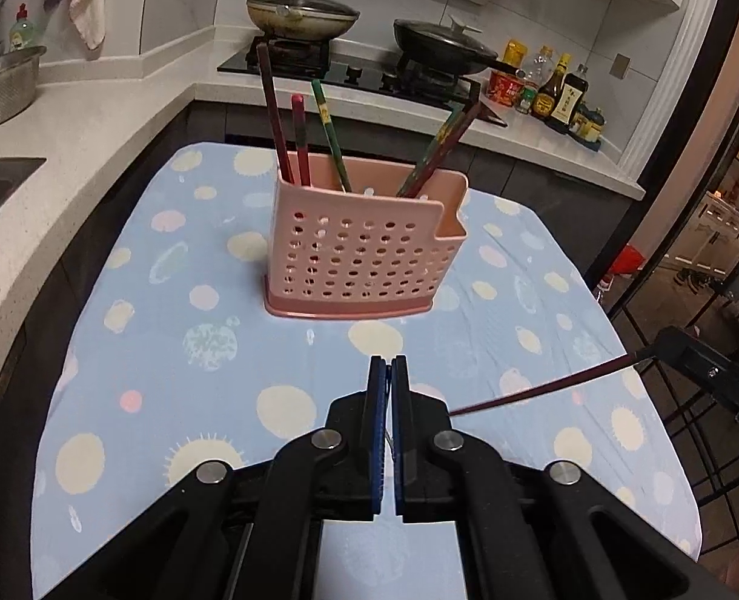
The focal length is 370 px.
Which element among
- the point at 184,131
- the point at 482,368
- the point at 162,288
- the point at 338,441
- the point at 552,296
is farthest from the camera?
the point at 184,131

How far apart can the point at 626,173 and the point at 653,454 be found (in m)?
1.04

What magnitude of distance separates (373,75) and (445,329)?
0.81 meters

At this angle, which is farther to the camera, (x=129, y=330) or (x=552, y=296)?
(x=552, y=296)

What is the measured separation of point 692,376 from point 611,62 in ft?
4.87

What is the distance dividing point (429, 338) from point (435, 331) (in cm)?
1.5

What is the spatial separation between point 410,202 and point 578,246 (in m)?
1.06

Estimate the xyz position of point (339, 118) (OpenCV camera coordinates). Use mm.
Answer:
(-68, -389, 734)

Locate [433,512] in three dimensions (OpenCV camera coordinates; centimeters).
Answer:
(1.3, 4.5, 6.8)

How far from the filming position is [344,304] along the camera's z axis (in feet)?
1.21

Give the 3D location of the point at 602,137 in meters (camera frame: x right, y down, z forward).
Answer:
(0.863, -0.589, 1.088)

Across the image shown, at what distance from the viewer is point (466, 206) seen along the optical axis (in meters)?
0.60

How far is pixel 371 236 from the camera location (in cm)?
30.8

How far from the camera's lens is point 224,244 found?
0.40 meters

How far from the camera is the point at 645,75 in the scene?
0.84m

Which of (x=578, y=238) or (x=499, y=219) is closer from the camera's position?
(x=499, y=219)

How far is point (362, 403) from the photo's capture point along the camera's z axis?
10.0 cm

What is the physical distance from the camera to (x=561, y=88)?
1.00m

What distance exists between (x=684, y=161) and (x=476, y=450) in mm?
2456

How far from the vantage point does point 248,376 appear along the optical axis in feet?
1.00

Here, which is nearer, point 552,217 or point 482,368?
point 482,368

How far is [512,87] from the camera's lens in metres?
1.06

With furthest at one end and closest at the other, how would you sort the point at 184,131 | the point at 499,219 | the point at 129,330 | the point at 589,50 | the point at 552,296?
the point at 589,50, the point at 184,131, the point at 499,219, the point at 552,296, the point at 129,330
